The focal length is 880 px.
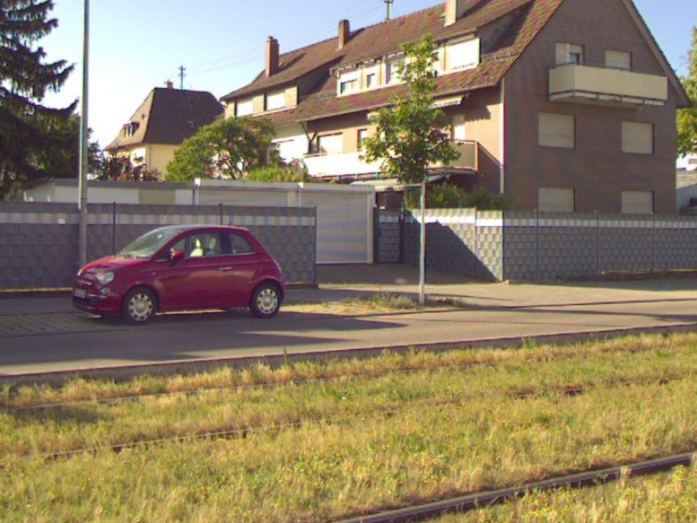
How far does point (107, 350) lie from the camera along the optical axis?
9.55 metres

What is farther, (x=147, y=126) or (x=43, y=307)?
(x=147, y=126)

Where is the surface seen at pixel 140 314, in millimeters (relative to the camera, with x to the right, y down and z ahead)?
(-3234, 792, 13431)

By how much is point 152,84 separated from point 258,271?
5498 centimetres

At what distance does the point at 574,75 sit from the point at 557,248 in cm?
1053

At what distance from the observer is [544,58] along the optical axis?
1370 inches

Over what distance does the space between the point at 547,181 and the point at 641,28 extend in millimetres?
7940

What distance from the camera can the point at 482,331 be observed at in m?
11.4

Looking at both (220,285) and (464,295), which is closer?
(220,285)

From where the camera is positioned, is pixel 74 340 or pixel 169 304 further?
pixel 169 304

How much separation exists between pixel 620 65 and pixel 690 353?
26768 mm

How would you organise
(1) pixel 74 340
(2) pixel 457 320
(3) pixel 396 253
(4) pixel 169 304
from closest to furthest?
(1) pixel 74 340 < (2) pixel 457 320 < (4) pixel 169 304 < (3) pixel 396 253

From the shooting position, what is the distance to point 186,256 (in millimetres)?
13795

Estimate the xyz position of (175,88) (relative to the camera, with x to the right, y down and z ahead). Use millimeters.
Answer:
(-13551, -12965, 67216)

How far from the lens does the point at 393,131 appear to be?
1695 centimetres

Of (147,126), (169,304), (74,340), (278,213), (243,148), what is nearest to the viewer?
(74,340)

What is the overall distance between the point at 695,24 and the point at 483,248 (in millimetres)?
32954

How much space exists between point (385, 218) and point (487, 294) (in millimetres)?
9396

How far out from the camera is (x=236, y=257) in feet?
47.1

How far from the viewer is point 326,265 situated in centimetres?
2359

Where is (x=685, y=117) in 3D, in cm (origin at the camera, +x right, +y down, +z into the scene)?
(1836, -775, 5178)

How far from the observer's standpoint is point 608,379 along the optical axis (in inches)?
337

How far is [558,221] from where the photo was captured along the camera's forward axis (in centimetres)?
2610
